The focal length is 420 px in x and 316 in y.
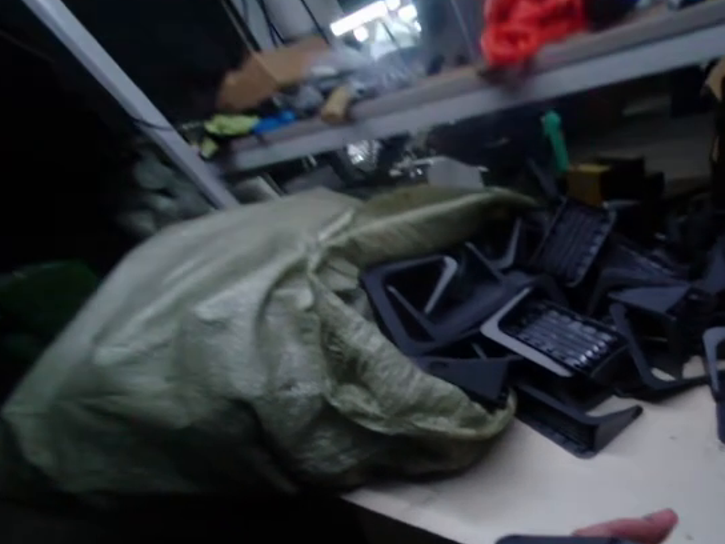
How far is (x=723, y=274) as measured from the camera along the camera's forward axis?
18.64 inches

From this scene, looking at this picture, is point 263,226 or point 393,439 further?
point 263,226

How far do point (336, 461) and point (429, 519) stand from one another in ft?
0.430

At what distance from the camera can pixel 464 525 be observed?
0.366 metres

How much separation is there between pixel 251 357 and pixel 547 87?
464 mm

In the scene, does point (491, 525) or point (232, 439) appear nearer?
point (491, 525)

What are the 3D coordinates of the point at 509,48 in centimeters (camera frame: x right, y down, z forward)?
(14.6, -28.2, 44.4)

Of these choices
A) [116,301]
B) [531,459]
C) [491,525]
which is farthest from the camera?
[116,301]

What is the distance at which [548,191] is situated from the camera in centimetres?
103.8

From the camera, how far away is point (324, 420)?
46.4 cm

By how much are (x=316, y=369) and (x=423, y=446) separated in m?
0.169

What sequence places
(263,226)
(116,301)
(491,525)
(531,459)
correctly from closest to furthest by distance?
(491,525)
(531,459)
(116,301)
(263,226)

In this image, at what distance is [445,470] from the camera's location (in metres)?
0.419

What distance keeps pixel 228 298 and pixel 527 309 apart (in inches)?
13.48

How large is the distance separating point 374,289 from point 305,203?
1.100 ft

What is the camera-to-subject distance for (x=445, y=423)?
39.7cm

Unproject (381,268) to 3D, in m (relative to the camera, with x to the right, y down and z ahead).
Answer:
(0.023, -0.005, 0.491)

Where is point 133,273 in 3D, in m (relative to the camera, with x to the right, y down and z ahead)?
(-0.270, 0.010, 0.617)

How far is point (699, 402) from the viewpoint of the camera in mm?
385

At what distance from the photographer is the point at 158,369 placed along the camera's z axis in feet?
1.524

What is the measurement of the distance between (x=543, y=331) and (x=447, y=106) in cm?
35.8

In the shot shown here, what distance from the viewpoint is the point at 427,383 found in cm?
39.9

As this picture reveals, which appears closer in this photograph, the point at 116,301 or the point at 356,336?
the point at 356,336
